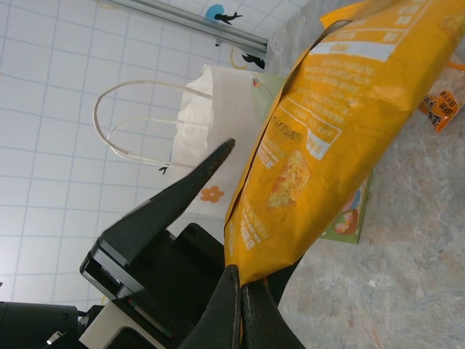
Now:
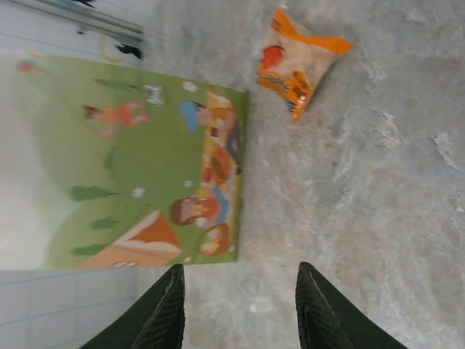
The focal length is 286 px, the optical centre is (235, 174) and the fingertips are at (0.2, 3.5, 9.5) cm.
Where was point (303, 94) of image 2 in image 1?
[450, 111]
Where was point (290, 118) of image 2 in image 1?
[431, 129]
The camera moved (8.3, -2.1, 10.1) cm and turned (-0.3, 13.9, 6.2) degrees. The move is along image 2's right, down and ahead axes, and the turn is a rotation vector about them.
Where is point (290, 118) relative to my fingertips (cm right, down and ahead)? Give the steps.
Match in image 1: (431, 129)
Lens distortion: small
Corrected for the turn = (431, 129) rotated by (0.3, -13.9, -6.2) degrees = (337, 118)
Shift in x = 337 - 290 = 47 px
Pixels from centre = 337 - 235 = 102 px
Depth = (focal length * move right - pixels from centre * move ahead) / shift = (286 * 8.3 - 102 * 10.1) / 47 = (2373.8 - 1030.2) / 47 = 1343.6 / 47 = 28.6 cm
Right of the camera = (x - centre x) * depth / focal length = (290 - 235) * 28.6 / 286 = 5.5 cm
Down from the camera = (y - centre y) * depth / focal length = (118 - 174) * 28.6 / 286 = -5.6 cm
From the fingertips = (right, down, depth) - fingertips = (5.5, -5.6, 28.6) - (0.2, 3.5, 9.5) = (5.3, -9.1, 19.1) cm
Between the fingers? no
